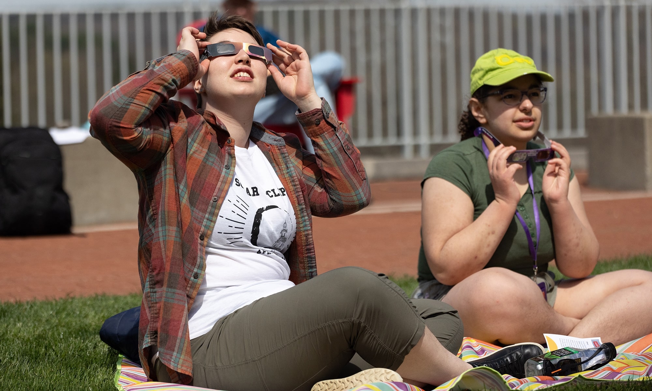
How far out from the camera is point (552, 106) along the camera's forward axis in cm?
2405

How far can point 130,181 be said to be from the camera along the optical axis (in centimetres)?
1555

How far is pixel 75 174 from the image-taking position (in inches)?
600

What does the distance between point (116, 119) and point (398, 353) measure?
46.0 inches

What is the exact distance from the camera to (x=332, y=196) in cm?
579

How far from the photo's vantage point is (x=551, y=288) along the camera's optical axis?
6996mm

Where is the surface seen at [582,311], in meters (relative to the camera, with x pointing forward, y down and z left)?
(6.87, 0.52, -1.15)

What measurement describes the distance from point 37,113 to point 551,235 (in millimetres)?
14488

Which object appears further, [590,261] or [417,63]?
[417,63]

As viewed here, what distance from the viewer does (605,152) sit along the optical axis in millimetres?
19109

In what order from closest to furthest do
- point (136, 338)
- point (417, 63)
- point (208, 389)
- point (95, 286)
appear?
point (208, 389) → point (136, 338) → point (95, 286) → point (417, 63)

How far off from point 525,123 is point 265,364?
248 cm

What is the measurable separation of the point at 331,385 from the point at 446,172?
200 cm

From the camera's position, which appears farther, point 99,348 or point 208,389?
point 99,348

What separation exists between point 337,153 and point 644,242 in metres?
7.09

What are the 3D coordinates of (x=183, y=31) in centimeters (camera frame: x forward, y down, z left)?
(558, -60, 52)

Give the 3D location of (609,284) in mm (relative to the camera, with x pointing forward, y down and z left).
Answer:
(6934, 403, -1287)

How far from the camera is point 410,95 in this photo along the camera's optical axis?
75.3ft

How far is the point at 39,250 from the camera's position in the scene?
12.6 metres

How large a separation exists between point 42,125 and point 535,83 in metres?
14.1

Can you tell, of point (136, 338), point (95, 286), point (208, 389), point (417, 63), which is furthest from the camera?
point (417, 63)

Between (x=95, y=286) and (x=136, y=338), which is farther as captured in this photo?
(x=95, y=286)

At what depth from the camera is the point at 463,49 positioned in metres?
23.4
